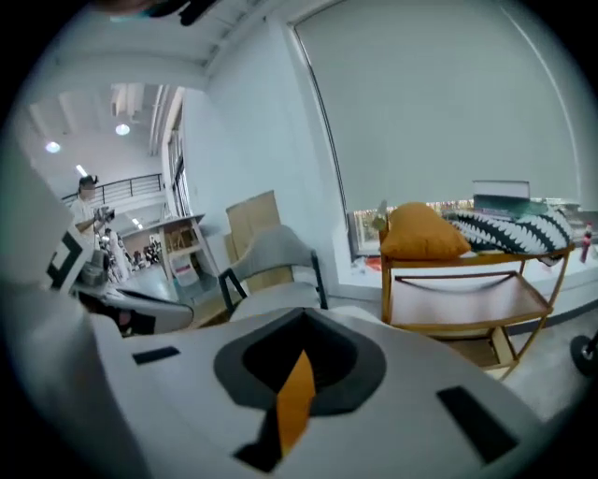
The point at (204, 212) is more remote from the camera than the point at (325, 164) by 103 centimetres.
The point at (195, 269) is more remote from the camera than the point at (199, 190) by 41 centimetres.
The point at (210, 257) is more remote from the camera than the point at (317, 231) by 58 centimetres.
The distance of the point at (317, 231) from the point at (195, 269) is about 240 centimetres.
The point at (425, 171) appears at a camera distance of 54 centimetres.
